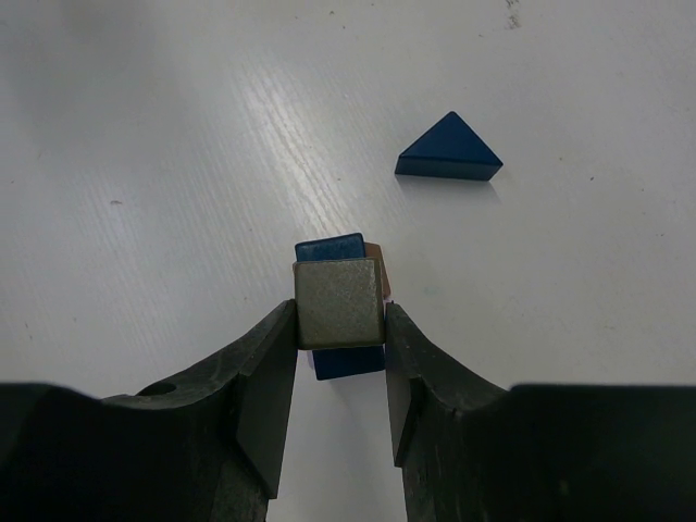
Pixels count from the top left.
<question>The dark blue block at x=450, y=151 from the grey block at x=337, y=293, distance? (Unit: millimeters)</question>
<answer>approximately 126 millimeters</answer>
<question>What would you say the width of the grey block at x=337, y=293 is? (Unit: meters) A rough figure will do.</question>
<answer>approximately 0.03 meters</answer>
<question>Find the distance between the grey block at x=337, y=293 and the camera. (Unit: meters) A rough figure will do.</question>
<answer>approximately 0.14 meters</answer>
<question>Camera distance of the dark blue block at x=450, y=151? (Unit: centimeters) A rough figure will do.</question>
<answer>approximately 23 centimeters</answer>
